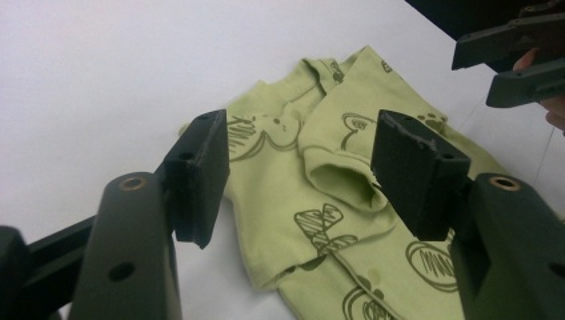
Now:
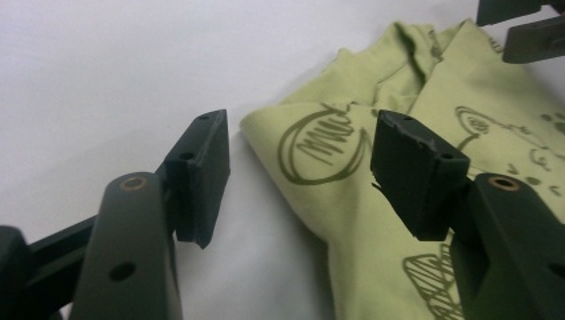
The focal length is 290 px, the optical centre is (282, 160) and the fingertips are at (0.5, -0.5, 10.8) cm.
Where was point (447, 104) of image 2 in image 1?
[337, 112]
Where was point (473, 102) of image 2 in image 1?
[360, 108]
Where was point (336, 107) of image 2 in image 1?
[244, 118]
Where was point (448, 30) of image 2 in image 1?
[350, 58]
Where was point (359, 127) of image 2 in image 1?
[260, 130]
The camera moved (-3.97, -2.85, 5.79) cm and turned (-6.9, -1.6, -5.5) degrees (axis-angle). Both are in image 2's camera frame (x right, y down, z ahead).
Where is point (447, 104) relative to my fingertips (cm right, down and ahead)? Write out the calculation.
Match in image 1: (337, 112)
Lens distortion: small
Corrected for the turn = (337, 112) rotated by (6.9, 1.6, 5.5) degrees = (353, 81)
Disparity in x = 353 − 447 = -94 px
Pixels from centre = 353 − 282 = 71 px
Depth = (focal length × move right − pixels from centre × move ahead) / disparity = (290 × (-3.97) − 71 × 5.79) / (-94) = (-1151.3 − 411.09) / (-94) = -1562.39 / (-94) = 16.6 cm
Right of the camera = (x − centre x) × depth / focal length = (447 − 282) × 16.6 / 290 = 9.4 cm
Down from the camera = (y − centre y) × depth / focal length = (104 − 160) × 16.6 / 290 = -3.2 cm
From the fingertips = (right, down, depth) − fingertips = (9.4, -3.2, 16.6) − (0.5, -0.5, 10.8) = (8.9, -2.7, 5.8) cm
Between the fingers? no
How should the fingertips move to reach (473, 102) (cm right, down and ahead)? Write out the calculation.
Match in image 1: (360, 108)
Lens distortion: small
Corrected for the turn = (360, 108) rotated by (6.9, 1.6, 5.5) degrees = (378, 79)
Disparity in x = 378 − 473 = -95 px
Pixels from centre = 378 − 282 = 96 px
Depth = (focal length × move right − pixels from centre × move ahead) / disparity = (290 × (-3.97) − 96 × 5.79) / (-95) = (-1151.3 − 555.84) / (-95) = -1707.14 / (-95) = 18.0 cm
Right of the camera = (x − centre x) × depth / focal length = (473 − 282) × 18.0 / 290 = 11.9 cm
Down from the camera = (y − centre y) × depth / focal length = (102 − 160) × 18.0 / 290 = -3.6 cm
From the fingertips = (right, down, depth) − fingertips = (11.9, -3.6, 18.0) − (0.5, -0.5, 10.8) = (11.4, -3.1, 7.2) cm
Between the fingers? no
